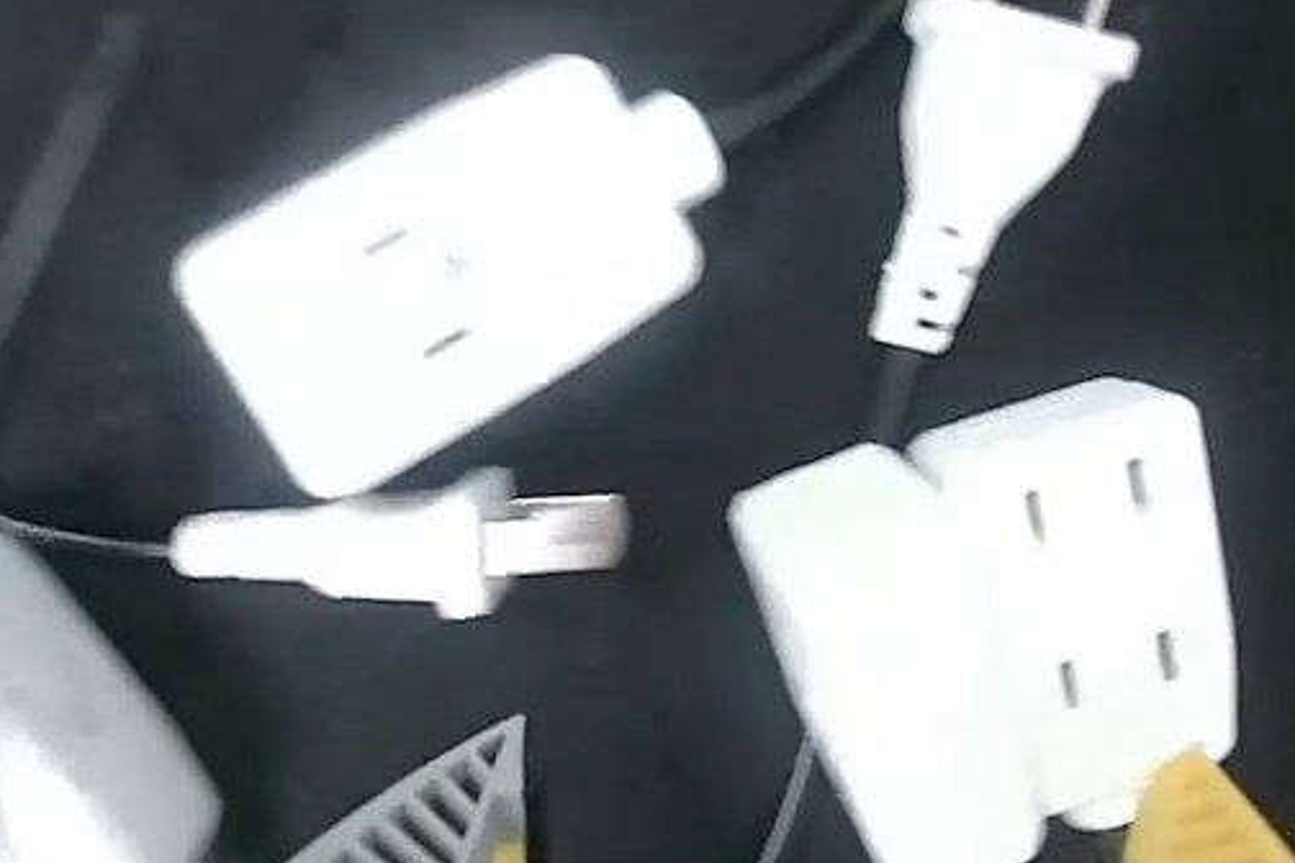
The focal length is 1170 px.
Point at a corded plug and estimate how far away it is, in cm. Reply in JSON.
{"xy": [995, 114], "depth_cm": 12.8}
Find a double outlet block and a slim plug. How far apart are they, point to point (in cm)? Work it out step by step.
Double outlet block: at (1080, 576), depth ~ 13.4 cm
Slim plug: at (361, 550), depth ~ 13.4 cm
Gap across the image ~ 8.2 cm
Depth gap = 13.4 - 13.4 = 0.0 cm
Distance = sqrt(gap across the image**2 + depth gap**2) = sqrt(8.2**2 + 0.0**2) = 8.2 cm
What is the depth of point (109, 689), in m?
0.148
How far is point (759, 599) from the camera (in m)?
0.154
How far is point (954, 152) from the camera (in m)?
0.131
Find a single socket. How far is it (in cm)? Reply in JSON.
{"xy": [450, 258], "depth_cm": 12.0}
